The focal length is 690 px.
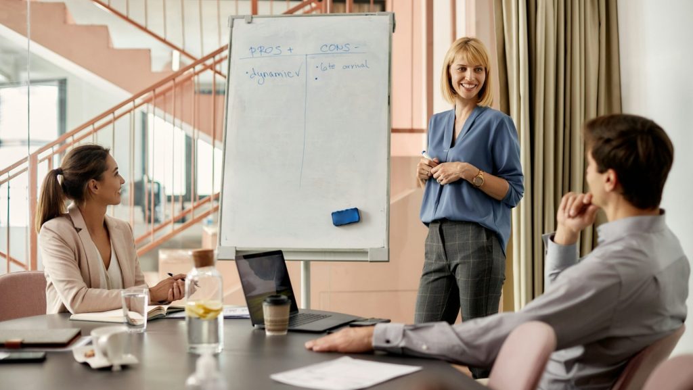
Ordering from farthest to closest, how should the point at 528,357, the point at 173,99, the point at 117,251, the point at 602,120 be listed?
1. the point at 173,99
2. the point at 117,251
3. the point at 602,120
4. the point at 528,357

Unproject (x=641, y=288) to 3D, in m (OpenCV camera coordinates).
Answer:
(0.57, 0.18, 1.33)

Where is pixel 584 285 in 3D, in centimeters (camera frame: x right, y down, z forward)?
(45, 17, 131)

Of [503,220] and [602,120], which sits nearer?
[602,120]

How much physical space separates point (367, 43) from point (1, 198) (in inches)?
76.5

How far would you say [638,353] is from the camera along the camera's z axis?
53.2 inches

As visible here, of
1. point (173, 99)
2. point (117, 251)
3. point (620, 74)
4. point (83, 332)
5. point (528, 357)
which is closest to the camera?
point (528, 357)

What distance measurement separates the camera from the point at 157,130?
511 cm

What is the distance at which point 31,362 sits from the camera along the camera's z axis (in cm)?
142

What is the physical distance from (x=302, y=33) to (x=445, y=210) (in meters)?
0.92

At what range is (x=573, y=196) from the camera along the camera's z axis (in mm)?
1627

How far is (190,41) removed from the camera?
695 cm

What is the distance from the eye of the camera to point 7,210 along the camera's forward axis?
335 cm

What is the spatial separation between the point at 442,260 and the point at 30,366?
1.45m

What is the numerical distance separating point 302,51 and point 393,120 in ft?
5.80

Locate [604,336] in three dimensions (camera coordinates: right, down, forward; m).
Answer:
(0.51, 0.28, 1.35)

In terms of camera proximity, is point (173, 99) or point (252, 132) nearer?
point (252, 132)

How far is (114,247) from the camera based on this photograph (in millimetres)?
2371

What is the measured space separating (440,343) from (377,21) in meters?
1.67

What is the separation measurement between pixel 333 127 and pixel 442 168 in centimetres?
48

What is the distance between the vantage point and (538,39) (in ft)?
10.7

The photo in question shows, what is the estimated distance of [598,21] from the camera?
3268 mm

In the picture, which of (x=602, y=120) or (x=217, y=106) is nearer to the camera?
(x=602, y=120)
